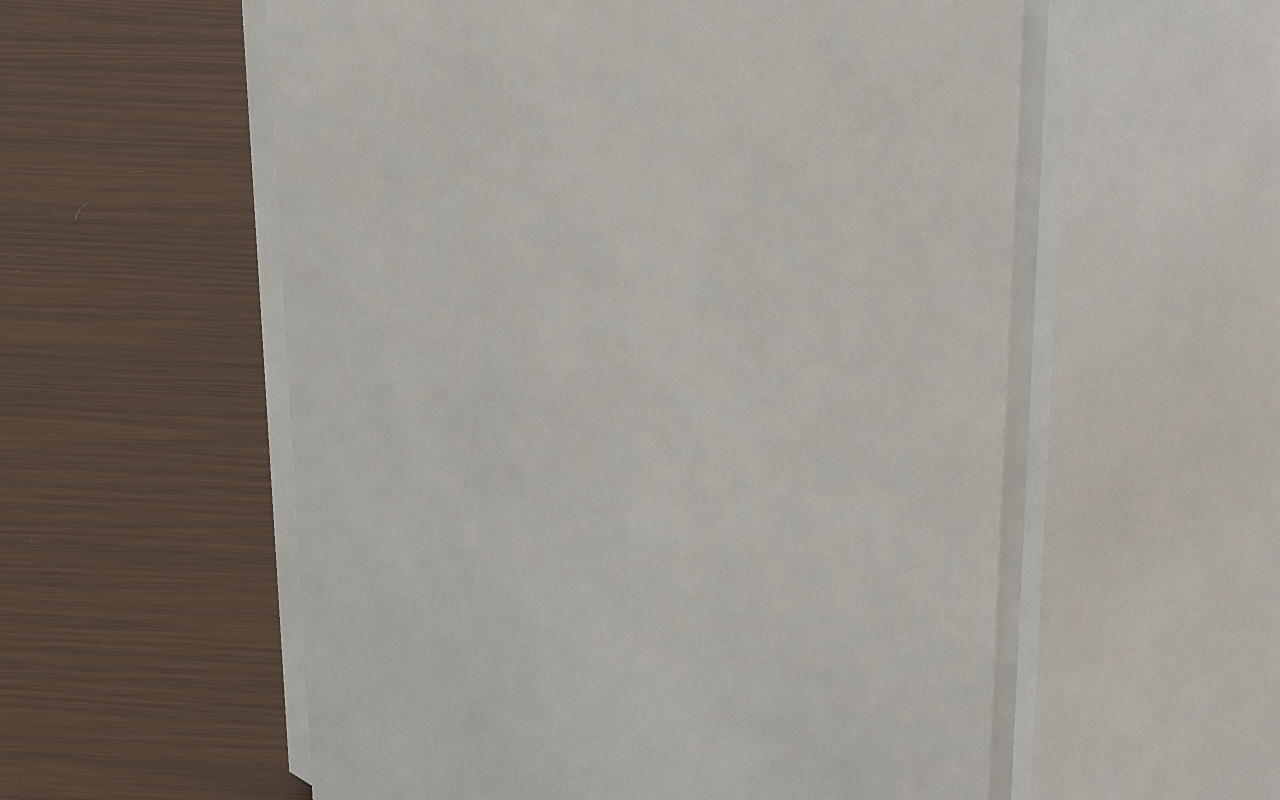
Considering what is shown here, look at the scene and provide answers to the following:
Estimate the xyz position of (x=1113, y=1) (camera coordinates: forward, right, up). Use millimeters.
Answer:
(458, 60, 50)

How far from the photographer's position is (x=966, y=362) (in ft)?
1.572

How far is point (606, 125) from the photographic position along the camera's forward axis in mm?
517

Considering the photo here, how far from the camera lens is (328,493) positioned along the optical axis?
1.972 feet

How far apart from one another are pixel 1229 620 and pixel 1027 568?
5.1 cm

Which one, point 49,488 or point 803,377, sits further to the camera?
point 49,488

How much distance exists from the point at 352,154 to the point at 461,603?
75mm

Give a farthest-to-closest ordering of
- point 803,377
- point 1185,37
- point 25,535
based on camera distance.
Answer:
point 25,535
point 803,377
point 1185,37

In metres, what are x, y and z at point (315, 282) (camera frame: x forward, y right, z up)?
(0.584, -0.052, 0.019)

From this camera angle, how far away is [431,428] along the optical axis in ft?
1.881

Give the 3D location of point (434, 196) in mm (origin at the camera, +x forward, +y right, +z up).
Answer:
(553, -31, 31)

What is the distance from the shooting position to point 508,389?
21.85 inches

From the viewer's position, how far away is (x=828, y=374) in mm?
500

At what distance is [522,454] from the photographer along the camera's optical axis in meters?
0.558

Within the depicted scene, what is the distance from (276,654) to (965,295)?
25.4cm

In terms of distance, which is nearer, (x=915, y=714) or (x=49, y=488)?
(x=915, y=714)

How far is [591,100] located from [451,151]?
0.117ft

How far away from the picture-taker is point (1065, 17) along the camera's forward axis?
0.453m

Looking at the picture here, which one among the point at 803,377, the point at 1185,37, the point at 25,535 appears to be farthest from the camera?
the point at 25,535

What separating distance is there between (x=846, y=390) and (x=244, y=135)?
17.51 inches

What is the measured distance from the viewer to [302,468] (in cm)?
60.4

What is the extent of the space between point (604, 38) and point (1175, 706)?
12.7 centimetres

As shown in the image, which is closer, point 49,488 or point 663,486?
point 663,486
